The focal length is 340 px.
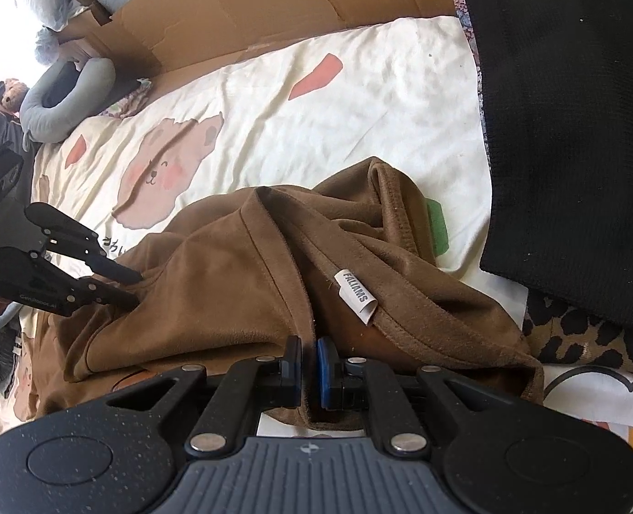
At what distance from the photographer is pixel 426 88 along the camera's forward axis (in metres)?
0.300

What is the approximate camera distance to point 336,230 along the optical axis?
7.15 inches

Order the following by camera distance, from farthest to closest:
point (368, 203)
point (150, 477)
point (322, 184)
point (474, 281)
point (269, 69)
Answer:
point (269, 69) → point (322, 184) → point (368, 203) → point (474, 281) → point (150, 477)

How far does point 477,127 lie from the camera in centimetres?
25.6

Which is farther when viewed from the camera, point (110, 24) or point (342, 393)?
point (110, 24)

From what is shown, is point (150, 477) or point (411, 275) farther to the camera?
point (411, 275)

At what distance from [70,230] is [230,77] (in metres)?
0.358

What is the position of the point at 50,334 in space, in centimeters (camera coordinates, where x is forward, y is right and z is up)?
(40.2, -40.1, -11.2)

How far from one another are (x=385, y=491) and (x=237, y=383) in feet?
0.159

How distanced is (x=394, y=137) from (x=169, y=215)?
0.896 ft

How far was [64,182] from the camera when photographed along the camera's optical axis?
0.626 m

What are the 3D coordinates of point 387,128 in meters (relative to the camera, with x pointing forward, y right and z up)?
(0.303, 0.065, 0.119)

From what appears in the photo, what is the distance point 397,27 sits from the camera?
0.354 m

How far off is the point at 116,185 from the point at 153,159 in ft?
0.334

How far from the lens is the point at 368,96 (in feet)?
1.092

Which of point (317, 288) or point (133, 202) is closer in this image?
point (317, 288)

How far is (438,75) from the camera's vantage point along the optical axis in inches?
11.78

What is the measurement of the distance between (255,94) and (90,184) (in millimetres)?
413

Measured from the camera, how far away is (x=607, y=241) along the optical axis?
129mm

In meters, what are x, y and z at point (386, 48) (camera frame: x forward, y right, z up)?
(0.350, 0.082, 0.244)

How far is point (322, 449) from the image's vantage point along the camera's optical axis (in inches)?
2.19

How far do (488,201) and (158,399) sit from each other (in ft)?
0.766

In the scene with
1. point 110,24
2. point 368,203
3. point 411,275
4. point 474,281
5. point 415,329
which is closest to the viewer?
point 415,329
